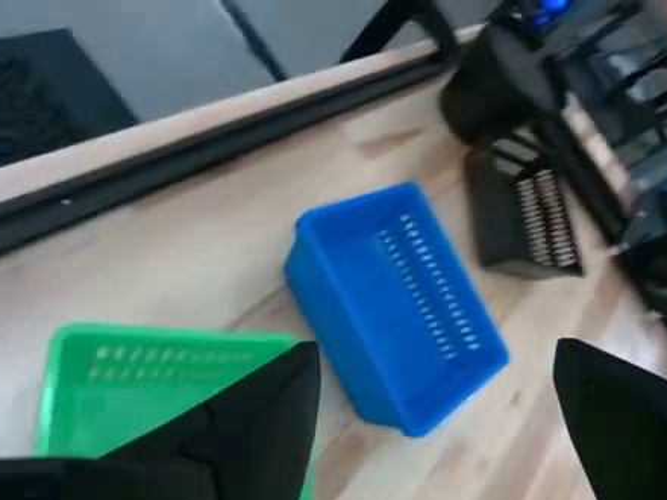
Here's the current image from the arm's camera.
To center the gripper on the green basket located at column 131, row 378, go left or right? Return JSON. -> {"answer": "left"}
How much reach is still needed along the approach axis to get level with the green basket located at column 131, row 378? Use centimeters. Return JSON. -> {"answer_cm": 12.6}
